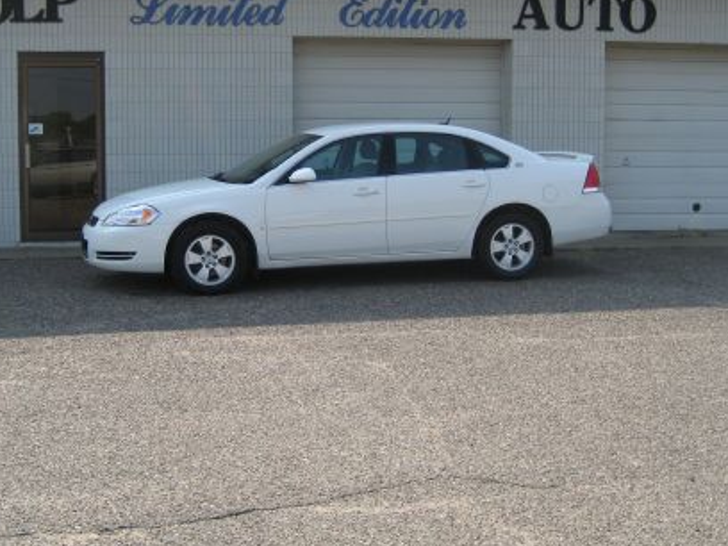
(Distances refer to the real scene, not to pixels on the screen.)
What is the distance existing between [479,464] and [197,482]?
1.35 m

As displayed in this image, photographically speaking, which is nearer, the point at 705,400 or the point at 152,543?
the point at 152,543

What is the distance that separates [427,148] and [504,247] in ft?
3.82

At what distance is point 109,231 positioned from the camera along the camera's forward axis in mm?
10388

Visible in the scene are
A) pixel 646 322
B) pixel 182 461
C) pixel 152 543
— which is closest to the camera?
pixel 152 543

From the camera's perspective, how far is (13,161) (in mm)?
13513

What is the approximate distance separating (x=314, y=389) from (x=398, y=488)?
1831mm

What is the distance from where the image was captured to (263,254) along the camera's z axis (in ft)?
34.7

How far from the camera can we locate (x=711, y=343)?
863 centimetres

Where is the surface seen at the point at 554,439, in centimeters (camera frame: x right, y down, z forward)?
(97, 85, 625)

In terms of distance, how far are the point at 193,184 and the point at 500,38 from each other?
5.11 metres

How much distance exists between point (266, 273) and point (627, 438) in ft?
19.5

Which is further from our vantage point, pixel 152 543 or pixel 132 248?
pixel 132 248

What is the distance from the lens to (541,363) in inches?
315

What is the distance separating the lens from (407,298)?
10465 millimetres

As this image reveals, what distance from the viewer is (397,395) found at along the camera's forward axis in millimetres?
7142

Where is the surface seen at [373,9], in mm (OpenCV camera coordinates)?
(115, -3067, 14030)

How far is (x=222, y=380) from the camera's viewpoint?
24.5 feet

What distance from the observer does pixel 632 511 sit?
5243mm

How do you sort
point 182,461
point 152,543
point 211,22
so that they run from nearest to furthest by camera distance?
1. point 152,543
2. point 182,461
3. point 211,22

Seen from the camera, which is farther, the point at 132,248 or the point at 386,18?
the point at 386,18

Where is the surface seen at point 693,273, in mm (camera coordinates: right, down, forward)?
(3236, 6, 12048)

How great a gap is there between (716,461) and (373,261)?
5361 millimetres
